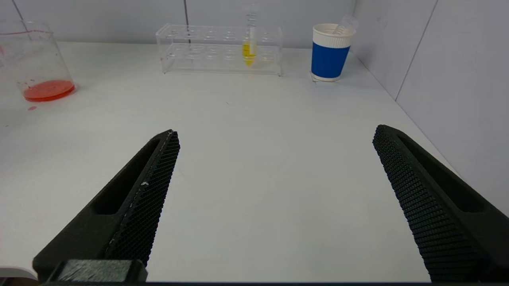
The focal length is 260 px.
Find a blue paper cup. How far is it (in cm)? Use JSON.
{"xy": [331, 45], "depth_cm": 45.4}
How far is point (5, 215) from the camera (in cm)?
24.6
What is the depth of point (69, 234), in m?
0.070
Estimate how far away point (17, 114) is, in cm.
38.3
